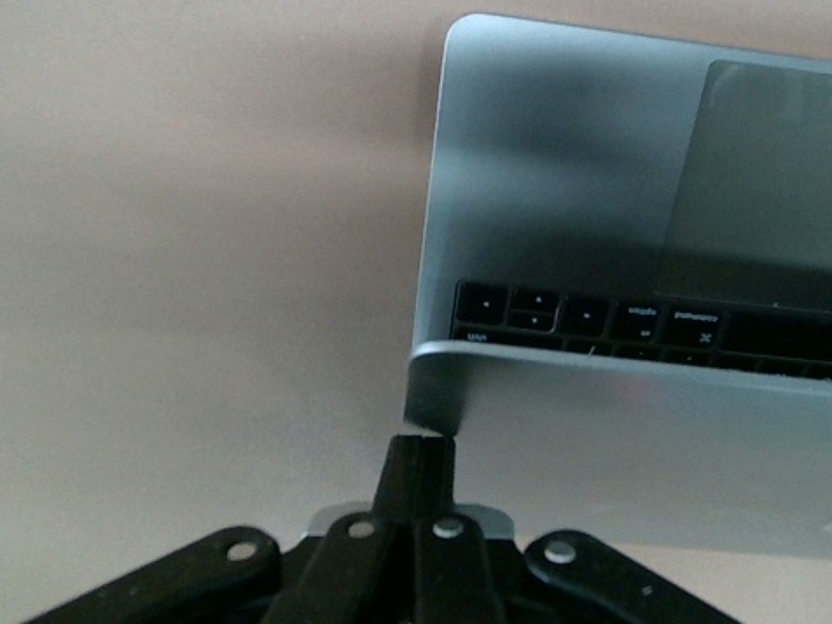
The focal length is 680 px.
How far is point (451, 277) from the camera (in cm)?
24.2
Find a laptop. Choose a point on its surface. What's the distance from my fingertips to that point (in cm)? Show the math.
Where the fingertips would meet: pixel (420, 477), depth ≈ 16.4 cm
Laptop: pixel (715, 313), depth ≈ 24.9 cm
Ahead = object depth − fingertip depth = 24.9 − 16.4 = 8.5 cm
Right of the fingertips ≈ 10.3 cm
Down from the fingertips ≈ -2.8 cm
Straight-line distance = √(ahead² + right² + down²) = √(8.5² + 10.3² + (-2.8)²) = 13.6 cm
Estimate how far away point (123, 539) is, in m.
0.30
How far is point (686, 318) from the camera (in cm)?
25.0
